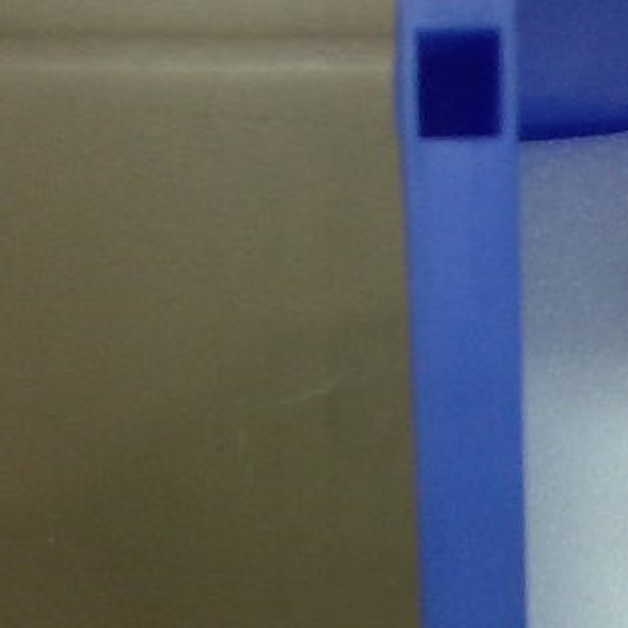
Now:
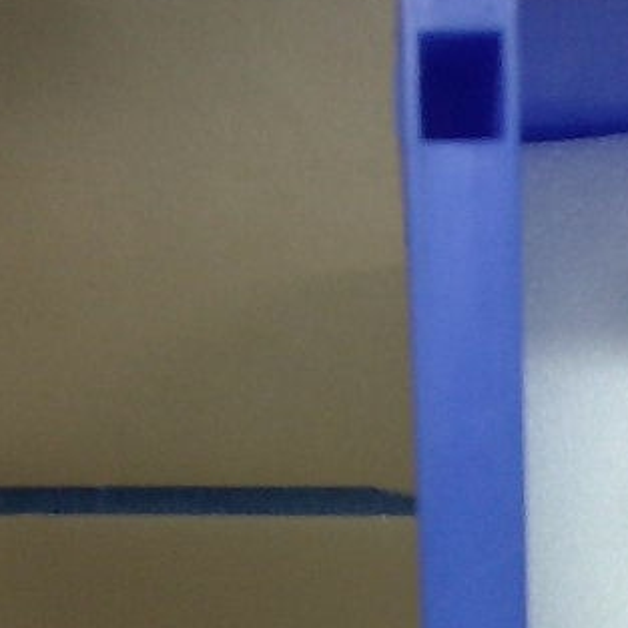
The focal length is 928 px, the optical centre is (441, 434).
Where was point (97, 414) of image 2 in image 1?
out of view
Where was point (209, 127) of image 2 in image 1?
out of view
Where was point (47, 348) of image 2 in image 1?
out of view
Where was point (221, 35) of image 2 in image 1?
out of view
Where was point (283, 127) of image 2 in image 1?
out of view
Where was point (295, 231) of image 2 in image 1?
out of view
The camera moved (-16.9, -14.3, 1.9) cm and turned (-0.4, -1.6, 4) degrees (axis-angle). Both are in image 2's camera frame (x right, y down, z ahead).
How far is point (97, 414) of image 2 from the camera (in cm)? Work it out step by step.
Match in image 1: out of view, so can't triangulate
Estimated depth: about 30.6 cm
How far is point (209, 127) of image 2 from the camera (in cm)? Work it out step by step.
Match in image 1: out of view, so can't triangulate
Estimated depth: about 28.7 cm
